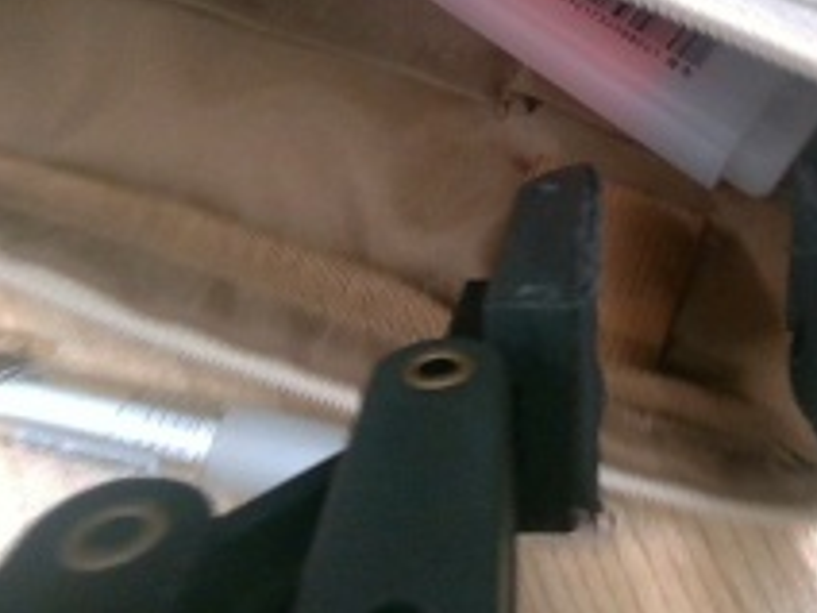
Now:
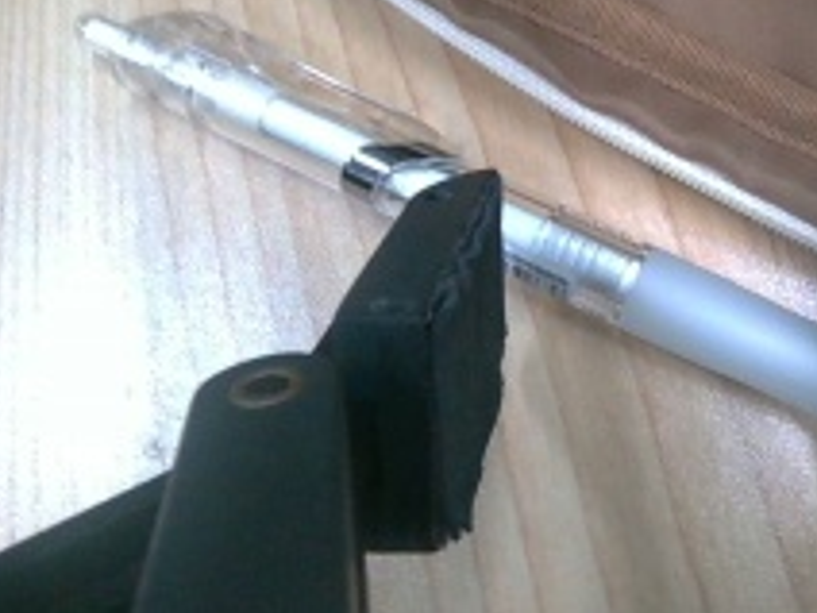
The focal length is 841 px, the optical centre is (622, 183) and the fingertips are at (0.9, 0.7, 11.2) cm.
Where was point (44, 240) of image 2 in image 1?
out of view
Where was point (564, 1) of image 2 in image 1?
[122, 214]
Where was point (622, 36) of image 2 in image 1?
[182, 241]
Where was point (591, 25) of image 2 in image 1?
[151, 233]
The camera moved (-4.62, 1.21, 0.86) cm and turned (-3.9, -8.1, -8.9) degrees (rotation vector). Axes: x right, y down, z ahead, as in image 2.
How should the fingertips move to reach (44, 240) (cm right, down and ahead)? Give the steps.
Same point in image 1: out of view, so can't triangulate
Estimated depth: about 12.7 cm
Right of the camera = (x - centre x) * depth / focal length = (44 - 622) * 12.7 / 841 = -8.7 cm
Down from the camera = (y - centre y) * depth / focal length = (240 - 183) * 12.7 / 841 = 0.9 cm
Offset = (right, down, depth) - fingertips = (-8.7, 0.9, 12.7) - (0.9, 0.7, 11.2) = (-9.6, 0.2, 1.5) cm
Would the fingertips close on that exact spot? no
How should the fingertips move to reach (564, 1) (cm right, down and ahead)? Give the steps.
Same point in image 1: (122, 214)
Lens distortion: small
With the camera's turn undone = (122, 214) rotated by (3.9, 8.1, 8.9) degrees = (275, 93)
Shift in x = 275 - 564 = -289 px
Pixels from centre = 275 - 622 = -347 px
Depth = (focal length * move right - pixels from centre * move ahead) / shift = (841 * (-4.62) - (-347) * 0.86) / (-289) = (-3885.42 - (-298.42)) / (-289) = -3587 / (-289) = 12.4 cm
Right of the camera = (x - centre x) * depth / focal length = (564 - 622) * 12.4 / 841 = -0.9 cm
Down from the camera = (y - centre y) * depth / focal length = (1 - 183) * 12.4 / 841 = -2.7 cm
Offset = (right, down, depth) - fingertips = (-0.9, -2.7, 12.4) - (0.9, 0.7, 11.2) = (-1.8, -3.4, 1.2) cm
Would the fingertips close on that exact spot? no
